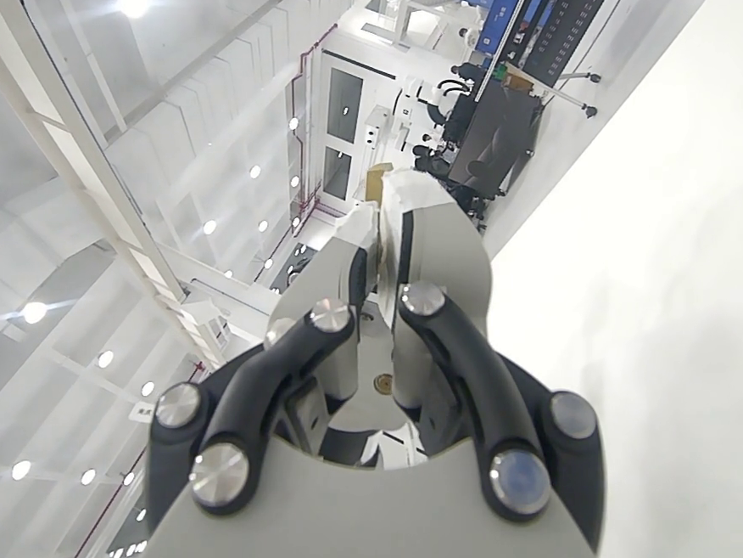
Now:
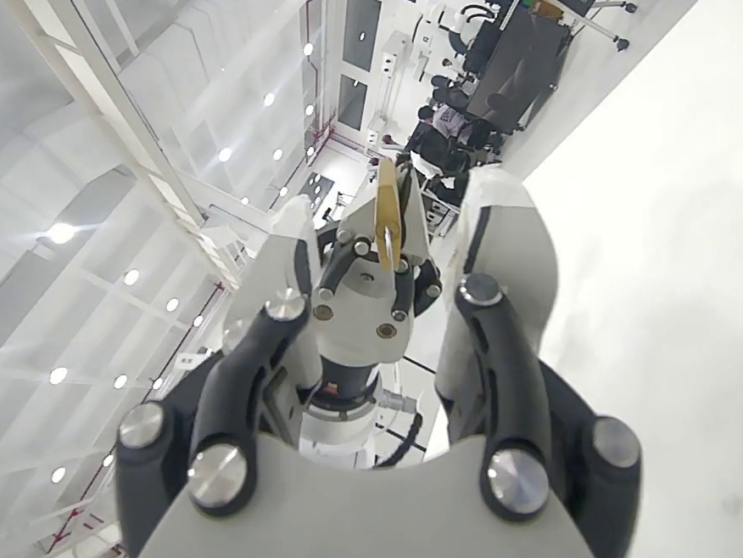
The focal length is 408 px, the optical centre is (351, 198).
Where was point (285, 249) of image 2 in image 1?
moved
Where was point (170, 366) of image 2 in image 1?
[146, 457]
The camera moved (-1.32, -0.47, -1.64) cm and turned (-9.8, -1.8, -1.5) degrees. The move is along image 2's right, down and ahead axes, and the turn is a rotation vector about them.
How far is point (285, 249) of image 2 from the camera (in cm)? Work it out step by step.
In image 1: it moved, so can't triangulate
Depth by eye ≈ 12.5 cm
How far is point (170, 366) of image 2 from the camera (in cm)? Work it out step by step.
In image 1: (146, 457)
Lens distortion: too large to triangulate
Depth by eye ≈ 641.7 cm
